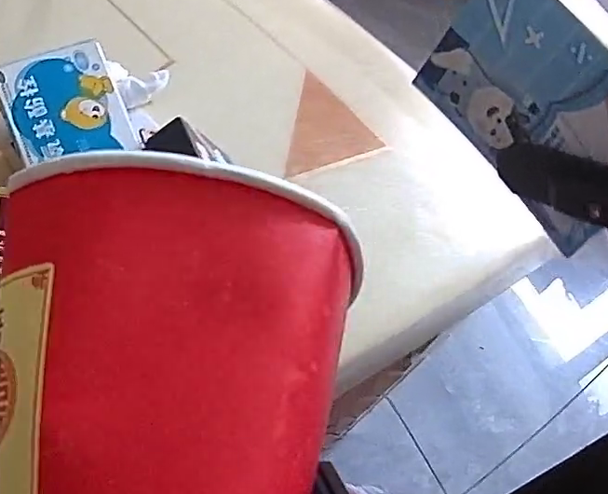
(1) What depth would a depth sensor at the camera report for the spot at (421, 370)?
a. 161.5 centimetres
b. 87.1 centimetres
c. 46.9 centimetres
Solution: b.
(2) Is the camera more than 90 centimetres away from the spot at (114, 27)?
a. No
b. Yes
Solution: a.
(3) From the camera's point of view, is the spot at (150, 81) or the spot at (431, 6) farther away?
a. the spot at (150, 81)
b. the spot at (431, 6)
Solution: b.
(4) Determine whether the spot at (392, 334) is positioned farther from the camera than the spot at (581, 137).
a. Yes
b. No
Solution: a.
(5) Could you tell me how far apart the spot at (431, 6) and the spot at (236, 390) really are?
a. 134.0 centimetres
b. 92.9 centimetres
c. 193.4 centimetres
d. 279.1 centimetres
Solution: c.
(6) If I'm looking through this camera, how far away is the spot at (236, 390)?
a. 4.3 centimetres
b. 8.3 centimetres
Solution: b.
